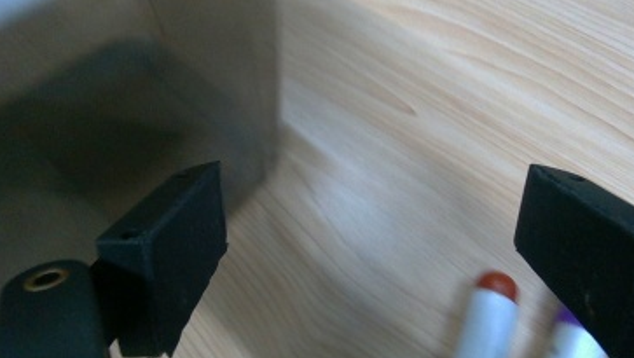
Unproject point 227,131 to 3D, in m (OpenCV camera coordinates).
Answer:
(-0.041, -0.022, 0.177)

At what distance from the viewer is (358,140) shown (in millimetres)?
173

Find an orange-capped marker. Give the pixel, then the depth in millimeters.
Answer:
[486, 325], 122 millimeters

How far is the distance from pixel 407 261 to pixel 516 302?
39 millimetres

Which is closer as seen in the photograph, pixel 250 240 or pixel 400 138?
pixel 250 240

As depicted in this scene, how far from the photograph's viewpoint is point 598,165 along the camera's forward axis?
163 millimetres

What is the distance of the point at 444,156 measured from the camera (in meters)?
0.168

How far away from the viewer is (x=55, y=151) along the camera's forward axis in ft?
0.571

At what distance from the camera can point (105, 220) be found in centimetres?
15.8

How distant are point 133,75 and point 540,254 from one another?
193 millimetres

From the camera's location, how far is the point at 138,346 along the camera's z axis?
68mm

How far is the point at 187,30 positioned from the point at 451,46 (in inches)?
5.69

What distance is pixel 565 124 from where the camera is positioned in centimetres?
17.4

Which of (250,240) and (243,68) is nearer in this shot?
(250,240)

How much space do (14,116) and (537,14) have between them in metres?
0.279

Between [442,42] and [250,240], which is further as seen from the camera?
[442,42]

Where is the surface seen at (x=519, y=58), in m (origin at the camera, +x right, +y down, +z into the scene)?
(0.108, -0.064, 0.194)

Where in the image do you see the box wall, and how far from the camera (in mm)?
[112, 89], 190 mm

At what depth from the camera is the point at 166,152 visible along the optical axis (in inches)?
6.78
